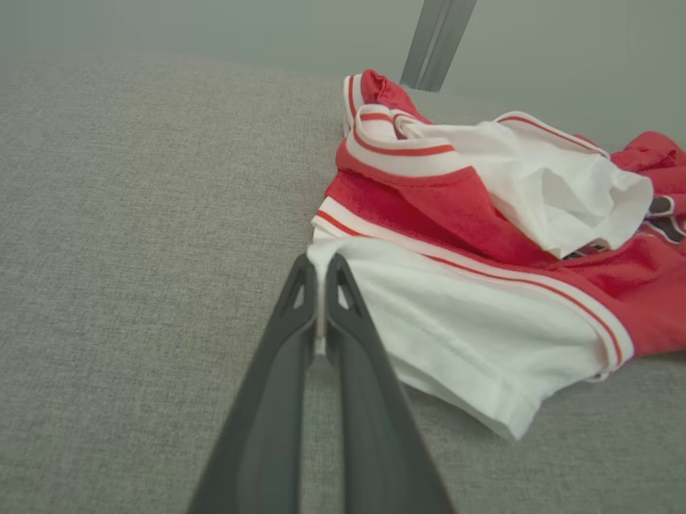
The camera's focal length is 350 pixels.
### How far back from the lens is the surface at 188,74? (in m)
It's about 0.290 m away.

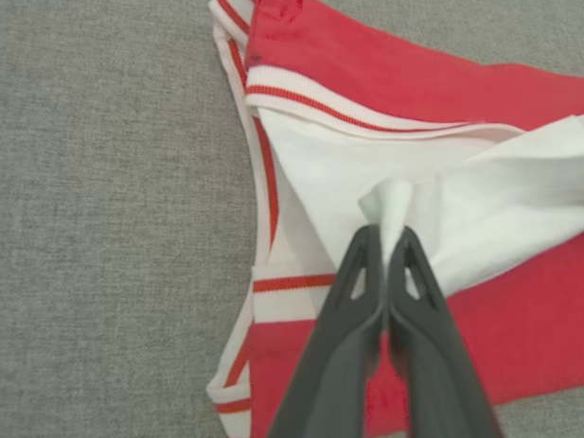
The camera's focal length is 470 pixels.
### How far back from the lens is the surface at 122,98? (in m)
It's about 0.182 m away.

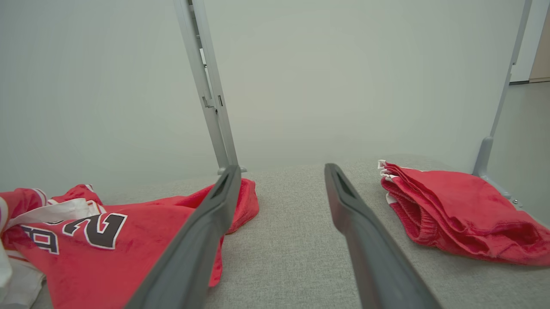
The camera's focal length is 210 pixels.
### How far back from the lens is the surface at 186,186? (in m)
It's about 0.438 m away.

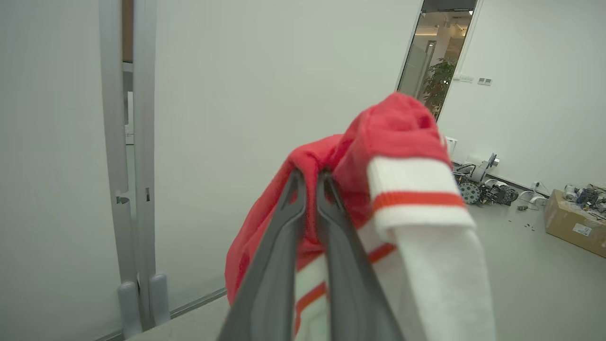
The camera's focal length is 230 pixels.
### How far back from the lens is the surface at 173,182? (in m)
It's about 0.546 m away.

